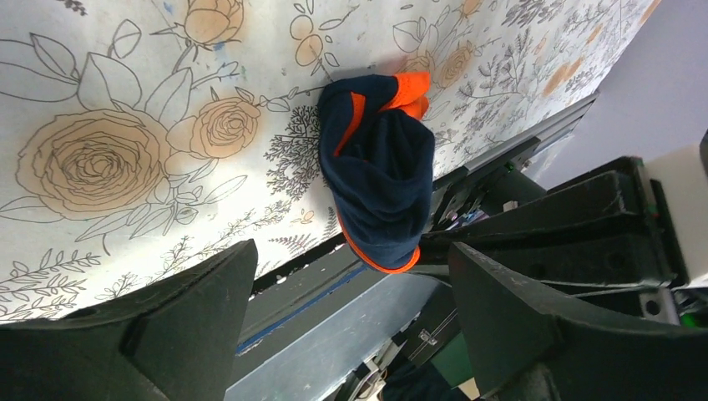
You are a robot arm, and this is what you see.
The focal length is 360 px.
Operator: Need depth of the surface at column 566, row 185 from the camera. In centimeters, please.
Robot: Around 18.9 cm.
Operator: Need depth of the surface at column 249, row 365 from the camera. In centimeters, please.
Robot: Around 29.7 cm.
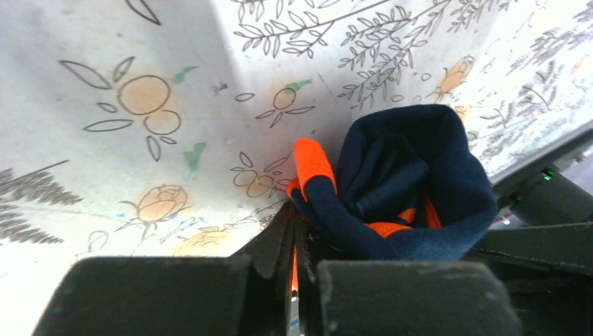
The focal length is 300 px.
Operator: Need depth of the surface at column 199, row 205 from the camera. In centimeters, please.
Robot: Around 11.8 cm.
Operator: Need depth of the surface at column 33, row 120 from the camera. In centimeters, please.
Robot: Around 7.1 cm.
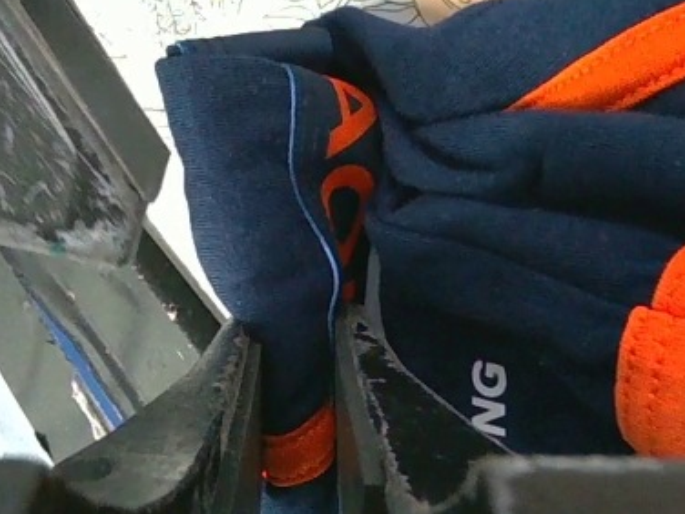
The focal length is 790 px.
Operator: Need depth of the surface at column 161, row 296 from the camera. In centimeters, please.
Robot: Around 23.8 cm.
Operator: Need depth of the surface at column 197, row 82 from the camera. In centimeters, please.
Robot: Around 12.1 cm.
